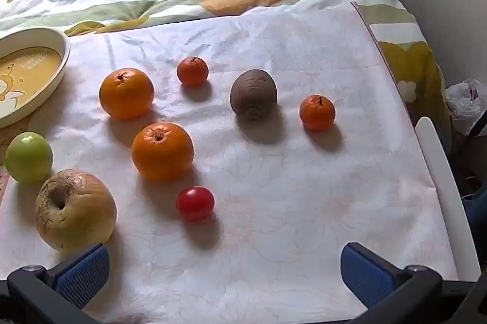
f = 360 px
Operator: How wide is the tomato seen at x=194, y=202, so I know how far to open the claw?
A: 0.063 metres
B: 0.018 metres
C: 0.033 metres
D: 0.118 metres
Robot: C: 0.033 metres
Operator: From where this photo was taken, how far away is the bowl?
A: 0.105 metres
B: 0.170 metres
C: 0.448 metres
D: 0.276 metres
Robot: C: 0.448 metres
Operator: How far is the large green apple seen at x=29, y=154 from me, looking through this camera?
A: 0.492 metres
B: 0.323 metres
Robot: B: 0.323 metres
